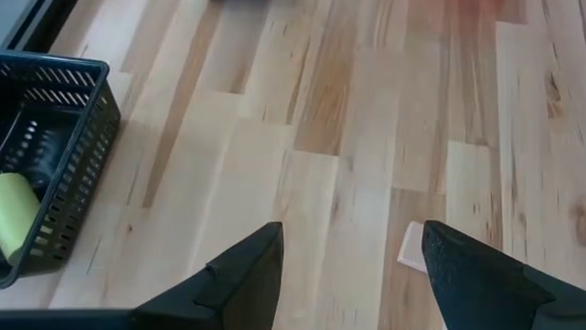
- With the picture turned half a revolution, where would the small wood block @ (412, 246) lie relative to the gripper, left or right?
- Left.
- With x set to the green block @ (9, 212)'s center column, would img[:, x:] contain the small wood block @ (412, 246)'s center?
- Yes.
